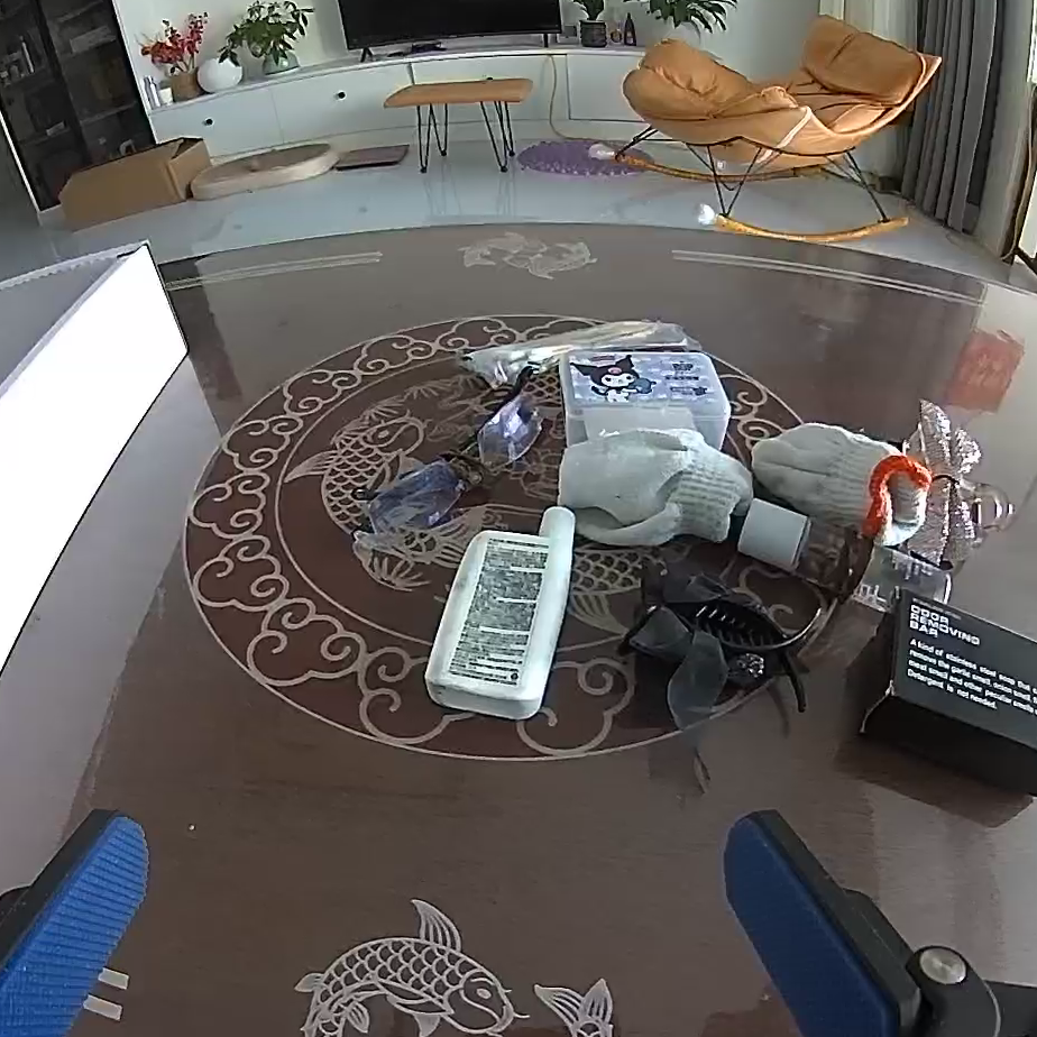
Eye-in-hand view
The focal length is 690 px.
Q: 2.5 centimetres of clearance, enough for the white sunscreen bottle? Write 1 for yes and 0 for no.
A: 0
